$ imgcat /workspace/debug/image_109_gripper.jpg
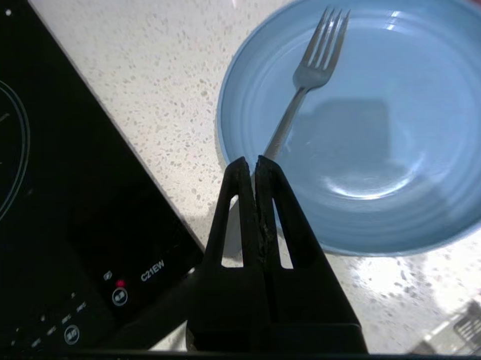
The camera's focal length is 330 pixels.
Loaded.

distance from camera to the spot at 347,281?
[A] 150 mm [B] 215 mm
B
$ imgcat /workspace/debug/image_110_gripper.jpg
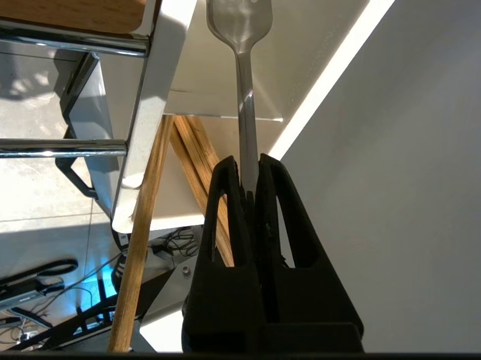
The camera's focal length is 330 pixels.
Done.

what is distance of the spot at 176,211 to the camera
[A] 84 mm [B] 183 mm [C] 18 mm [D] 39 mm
B
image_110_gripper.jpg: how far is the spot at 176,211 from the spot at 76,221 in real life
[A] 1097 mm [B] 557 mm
A
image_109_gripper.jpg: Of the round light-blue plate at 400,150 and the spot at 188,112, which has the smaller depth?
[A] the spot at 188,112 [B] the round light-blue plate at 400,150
B
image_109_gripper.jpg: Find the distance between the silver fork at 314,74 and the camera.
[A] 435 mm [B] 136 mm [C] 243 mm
C
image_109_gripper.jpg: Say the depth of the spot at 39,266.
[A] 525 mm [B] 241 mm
B
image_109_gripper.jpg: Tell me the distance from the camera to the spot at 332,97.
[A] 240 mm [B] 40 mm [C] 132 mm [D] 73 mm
A
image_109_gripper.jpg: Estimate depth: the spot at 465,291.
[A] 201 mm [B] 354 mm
A
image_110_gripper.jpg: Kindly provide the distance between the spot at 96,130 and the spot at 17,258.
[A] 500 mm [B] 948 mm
B
